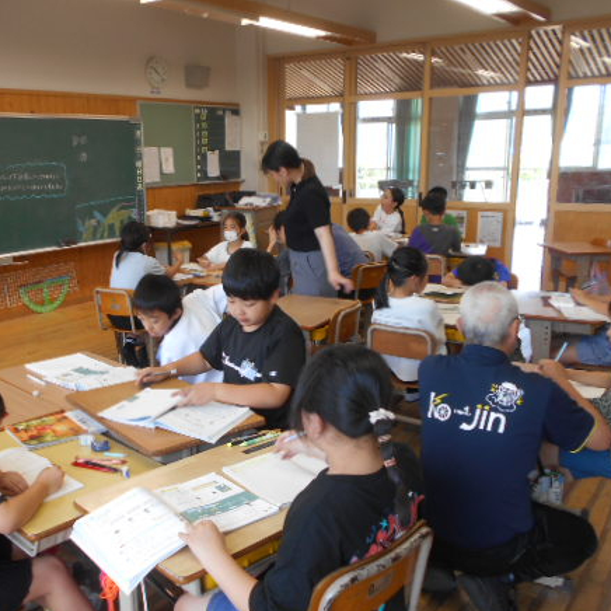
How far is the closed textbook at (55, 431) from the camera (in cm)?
207.1
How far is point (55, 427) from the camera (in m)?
2.06
